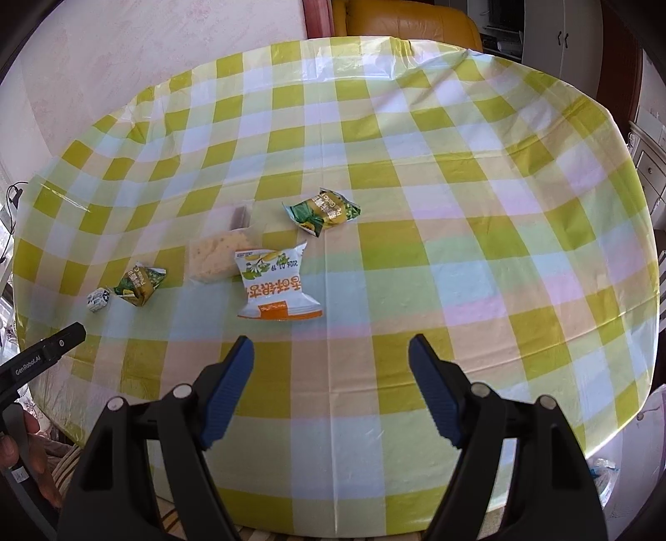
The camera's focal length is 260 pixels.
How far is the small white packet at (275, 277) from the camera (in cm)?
18.7
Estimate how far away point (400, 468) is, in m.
0.118
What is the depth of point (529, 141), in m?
0.234
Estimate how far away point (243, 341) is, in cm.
10.3
